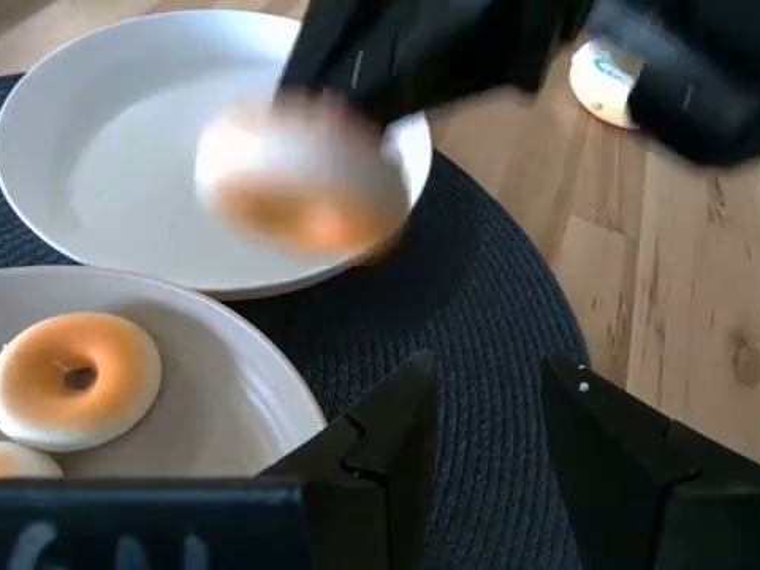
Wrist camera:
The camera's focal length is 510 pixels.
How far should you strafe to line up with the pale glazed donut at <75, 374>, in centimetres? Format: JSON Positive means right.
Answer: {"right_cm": -14.0}
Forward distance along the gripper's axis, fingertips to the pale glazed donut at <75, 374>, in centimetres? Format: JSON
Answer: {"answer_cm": 5.7}
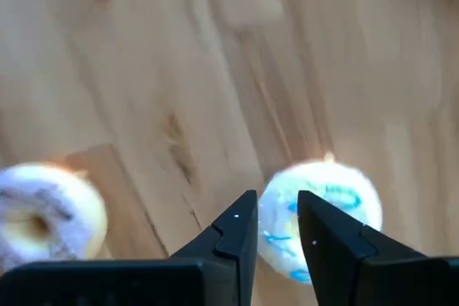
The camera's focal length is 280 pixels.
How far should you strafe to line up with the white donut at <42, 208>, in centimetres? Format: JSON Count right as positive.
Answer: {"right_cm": -14.9}
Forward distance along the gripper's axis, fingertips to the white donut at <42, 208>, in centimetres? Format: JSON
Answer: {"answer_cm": 5.6}
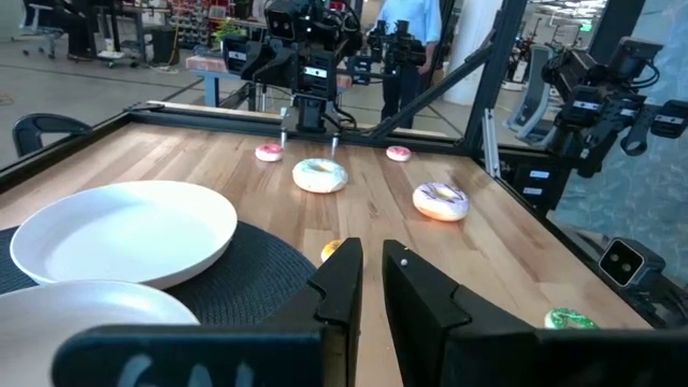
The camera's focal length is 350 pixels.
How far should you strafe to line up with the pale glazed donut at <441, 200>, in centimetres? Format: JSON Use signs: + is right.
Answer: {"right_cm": 12.3}
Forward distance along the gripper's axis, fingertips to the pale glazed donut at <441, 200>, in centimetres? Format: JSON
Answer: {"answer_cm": 36.8}
